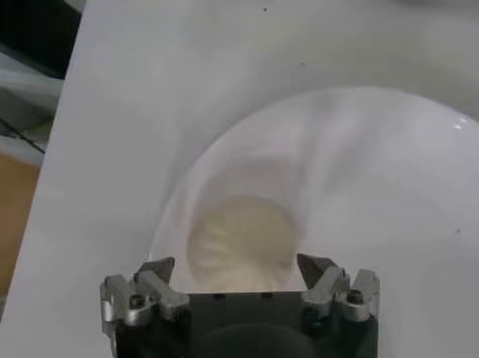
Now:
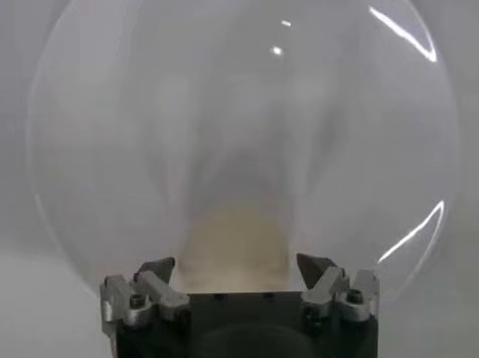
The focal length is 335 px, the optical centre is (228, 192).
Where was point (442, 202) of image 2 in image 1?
out of view
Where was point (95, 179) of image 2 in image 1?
hidden
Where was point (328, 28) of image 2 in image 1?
[448, 194]
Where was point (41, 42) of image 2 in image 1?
[169, 169]
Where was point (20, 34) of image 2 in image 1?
[153, 159]
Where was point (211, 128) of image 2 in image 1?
hidden
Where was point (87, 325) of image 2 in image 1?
out of view
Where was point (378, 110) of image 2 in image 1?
out of view
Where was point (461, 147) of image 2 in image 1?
out of view
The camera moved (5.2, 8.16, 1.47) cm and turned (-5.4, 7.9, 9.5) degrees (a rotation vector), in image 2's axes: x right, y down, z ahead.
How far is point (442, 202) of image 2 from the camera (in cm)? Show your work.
Same point in image 1: out of view, so can't triangulate
Depth by eye ≈ 26.4 cm
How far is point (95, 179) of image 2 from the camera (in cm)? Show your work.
Same point in image 1: hidden, so can't triangulate
Depth by eye ≈ 24.6 cm
